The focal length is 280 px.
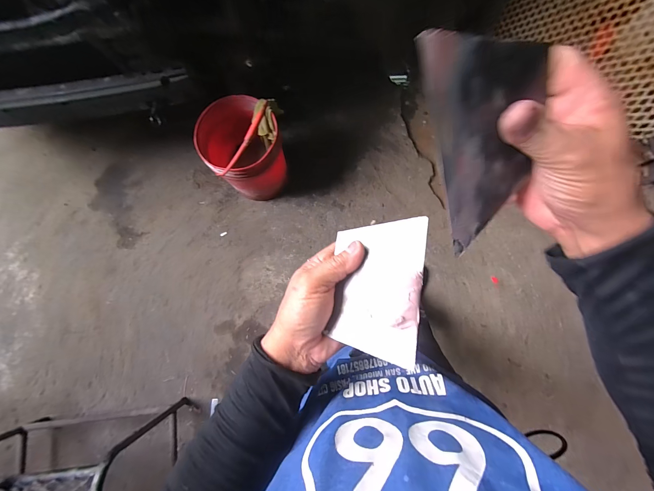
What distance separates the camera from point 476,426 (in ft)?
0.77

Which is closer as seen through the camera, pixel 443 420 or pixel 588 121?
pixel 588 121

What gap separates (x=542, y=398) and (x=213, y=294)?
1456 millimetres

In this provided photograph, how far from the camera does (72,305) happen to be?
1301mm

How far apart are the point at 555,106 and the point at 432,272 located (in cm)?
116.5

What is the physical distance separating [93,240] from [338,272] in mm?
1612

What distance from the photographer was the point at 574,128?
0.17 meters

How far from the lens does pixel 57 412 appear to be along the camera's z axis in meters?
1.24

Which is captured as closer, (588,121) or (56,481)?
(588,121)

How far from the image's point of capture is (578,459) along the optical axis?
1087 mm

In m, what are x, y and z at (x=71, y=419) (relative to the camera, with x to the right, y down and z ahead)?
(-1.083, 0.740, 1.188)

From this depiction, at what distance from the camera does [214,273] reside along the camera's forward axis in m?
1.23

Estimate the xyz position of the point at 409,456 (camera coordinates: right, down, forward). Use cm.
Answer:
(5.8, 14.9, 19.9)

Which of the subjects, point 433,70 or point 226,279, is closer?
point 433,70

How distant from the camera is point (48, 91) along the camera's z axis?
1.06 meters

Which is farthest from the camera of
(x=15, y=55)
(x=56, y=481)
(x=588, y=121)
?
(x=15, y=55)

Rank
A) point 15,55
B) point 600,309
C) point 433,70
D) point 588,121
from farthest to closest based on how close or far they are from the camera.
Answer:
point 15,55
point 600,309
point 588,121
point 433,70

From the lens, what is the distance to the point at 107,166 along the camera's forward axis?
145.1cm

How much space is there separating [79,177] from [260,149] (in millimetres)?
1006

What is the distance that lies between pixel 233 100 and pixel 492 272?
1.31 m

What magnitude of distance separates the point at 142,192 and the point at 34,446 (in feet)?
3.82

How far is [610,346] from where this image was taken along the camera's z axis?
0.727 feet

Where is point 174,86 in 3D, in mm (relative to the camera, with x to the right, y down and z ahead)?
(-558, -584, 1026)
